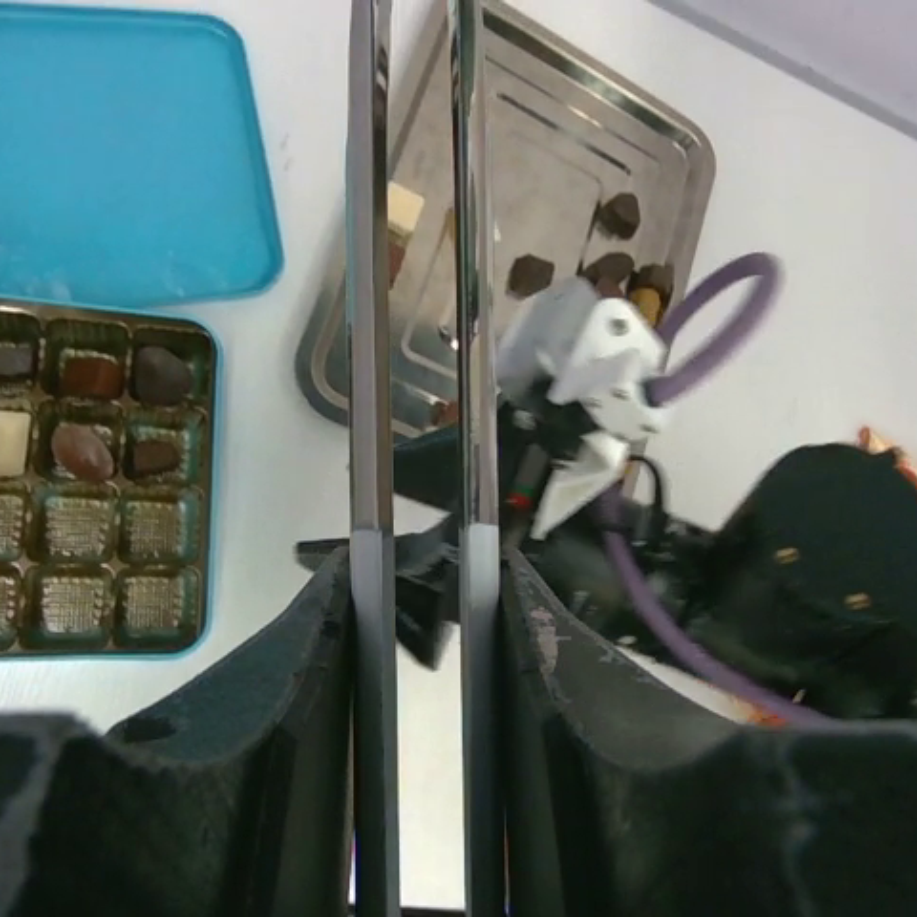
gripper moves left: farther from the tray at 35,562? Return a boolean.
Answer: False
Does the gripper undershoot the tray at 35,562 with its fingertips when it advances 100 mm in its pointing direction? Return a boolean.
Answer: True
